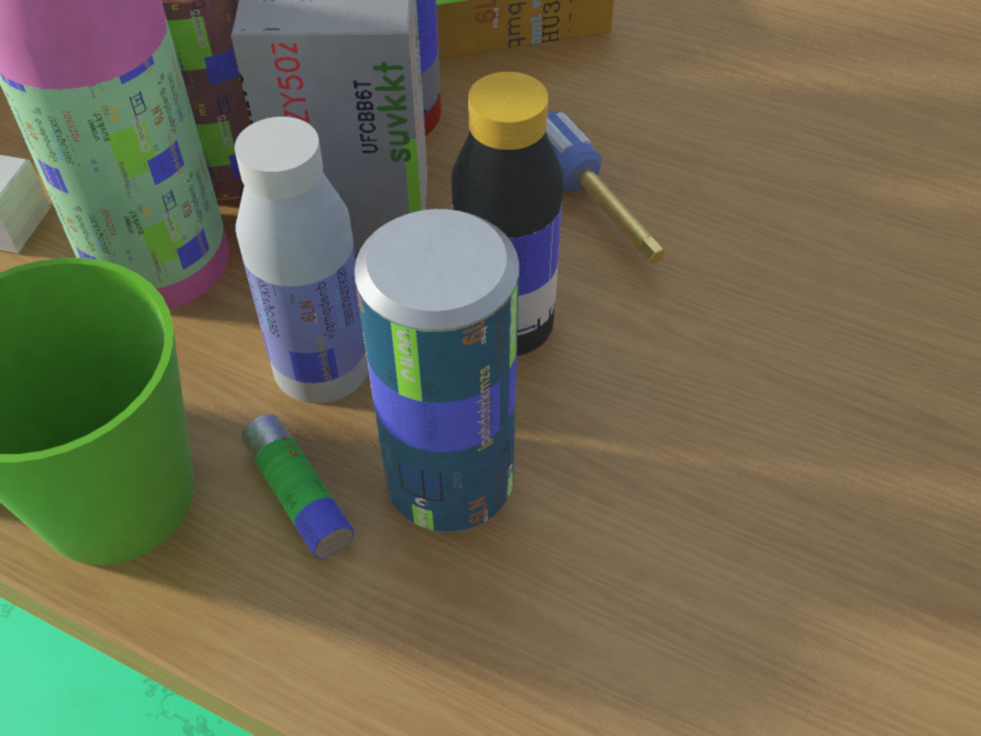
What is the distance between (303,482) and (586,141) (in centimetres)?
23.3

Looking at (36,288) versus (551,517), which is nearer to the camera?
(36,288)

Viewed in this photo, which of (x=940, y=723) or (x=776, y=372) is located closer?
(x=940, y=723)

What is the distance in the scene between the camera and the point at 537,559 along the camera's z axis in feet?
1.399

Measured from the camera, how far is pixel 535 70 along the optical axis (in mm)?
620

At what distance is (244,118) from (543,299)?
0.174 metres

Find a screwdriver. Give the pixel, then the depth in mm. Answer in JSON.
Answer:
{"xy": [584, 177], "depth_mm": 539}

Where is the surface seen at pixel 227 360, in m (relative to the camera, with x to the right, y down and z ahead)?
(-0.120, -0.003, 0.489)

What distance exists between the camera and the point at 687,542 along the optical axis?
1.413 feet

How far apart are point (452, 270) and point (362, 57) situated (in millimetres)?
144

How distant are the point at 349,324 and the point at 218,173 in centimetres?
14.1

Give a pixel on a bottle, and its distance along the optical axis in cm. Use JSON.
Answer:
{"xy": [300, 262], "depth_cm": 40.4}

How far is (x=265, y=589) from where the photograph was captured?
0.419 m

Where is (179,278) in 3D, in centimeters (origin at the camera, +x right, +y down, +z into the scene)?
(-14.4, -4.2, 49.8)

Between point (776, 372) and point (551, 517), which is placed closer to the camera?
point (551, 517)

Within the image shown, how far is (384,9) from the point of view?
439 mm

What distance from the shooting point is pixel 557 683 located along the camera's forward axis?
39.5 cm

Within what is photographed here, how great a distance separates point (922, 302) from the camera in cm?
51.0

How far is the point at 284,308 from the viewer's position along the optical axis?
0.424 meters
